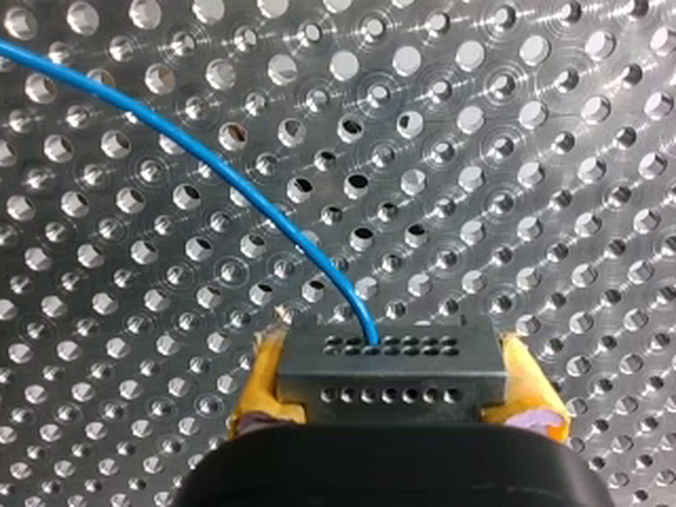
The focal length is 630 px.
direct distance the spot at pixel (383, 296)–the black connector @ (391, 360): 0.12 meters
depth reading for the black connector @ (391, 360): 0.12 meters
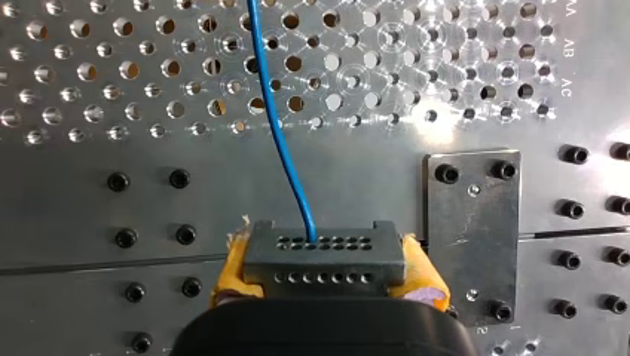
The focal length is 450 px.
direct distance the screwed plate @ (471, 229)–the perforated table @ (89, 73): 0.21 meters
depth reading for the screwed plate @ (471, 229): 0.25 meters
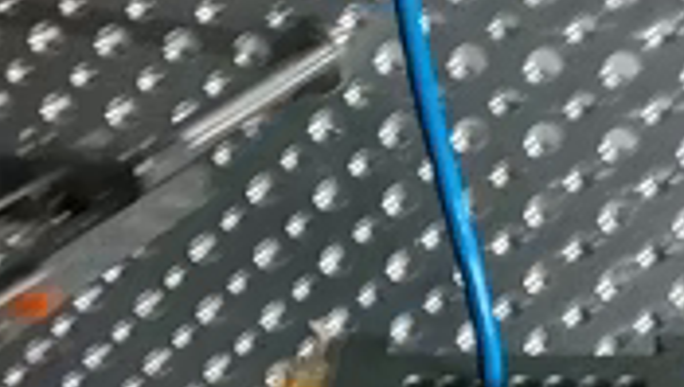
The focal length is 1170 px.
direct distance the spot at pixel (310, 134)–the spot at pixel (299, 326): 0.06 meters
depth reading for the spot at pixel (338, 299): 0.34 meters
